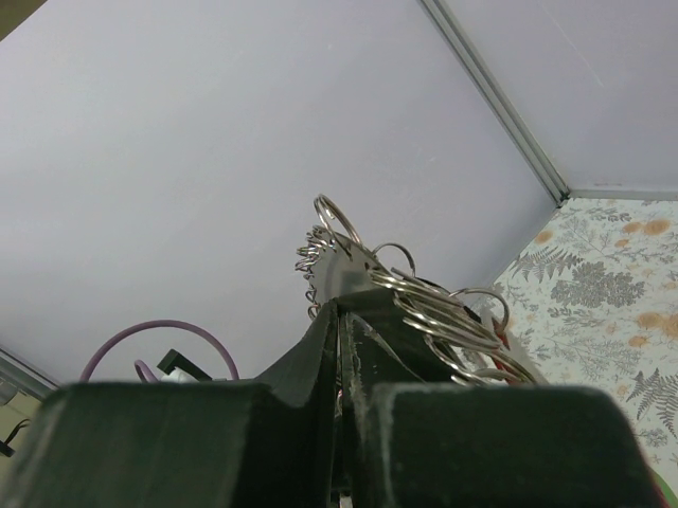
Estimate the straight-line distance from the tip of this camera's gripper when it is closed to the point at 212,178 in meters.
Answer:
0.683

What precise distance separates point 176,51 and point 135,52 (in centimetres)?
6.7

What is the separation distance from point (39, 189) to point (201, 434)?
0.839 m

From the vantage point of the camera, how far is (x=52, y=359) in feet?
2.427

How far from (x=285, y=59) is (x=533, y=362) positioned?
69.0cm

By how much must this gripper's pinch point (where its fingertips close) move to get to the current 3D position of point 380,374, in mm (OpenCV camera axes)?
(8, 5, -66)

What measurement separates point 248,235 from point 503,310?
51.4 cm

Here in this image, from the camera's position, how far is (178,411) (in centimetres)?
3.3

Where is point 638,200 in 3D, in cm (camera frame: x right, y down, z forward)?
(55.9, -11.0, 77.6)

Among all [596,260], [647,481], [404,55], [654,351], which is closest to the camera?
[647,481]

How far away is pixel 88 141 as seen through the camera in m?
0.699

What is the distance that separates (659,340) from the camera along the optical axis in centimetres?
56.1

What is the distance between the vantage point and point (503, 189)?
949 mm

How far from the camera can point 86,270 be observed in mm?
733

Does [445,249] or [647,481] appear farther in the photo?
[445,249]

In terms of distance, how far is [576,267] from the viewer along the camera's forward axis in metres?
0.764

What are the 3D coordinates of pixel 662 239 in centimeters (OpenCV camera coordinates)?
(52.7, -3.1, 67.5)

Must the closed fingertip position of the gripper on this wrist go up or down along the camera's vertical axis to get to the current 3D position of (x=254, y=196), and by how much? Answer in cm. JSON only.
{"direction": "up", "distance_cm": 13.8}

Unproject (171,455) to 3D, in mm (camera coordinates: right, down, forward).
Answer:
(-13, 15, 31)

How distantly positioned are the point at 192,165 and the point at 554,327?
27.44 inches

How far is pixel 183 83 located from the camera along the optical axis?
0.725 meters

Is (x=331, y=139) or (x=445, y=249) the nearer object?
(x=331, y=139)

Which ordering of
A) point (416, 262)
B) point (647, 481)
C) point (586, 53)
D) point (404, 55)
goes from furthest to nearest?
point (416, 262) → point (404, 55) → point (586, 53) → point (647, 481)

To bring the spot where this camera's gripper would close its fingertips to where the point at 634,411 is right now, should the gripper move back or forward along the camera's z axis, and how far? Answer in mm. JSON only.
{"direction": "forward", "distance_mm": 370}

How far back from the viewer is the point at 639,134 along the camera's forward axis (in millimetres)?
708

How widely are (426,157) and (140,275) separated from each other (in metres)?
0.615

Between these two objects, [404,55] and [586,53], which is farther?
[404,55]
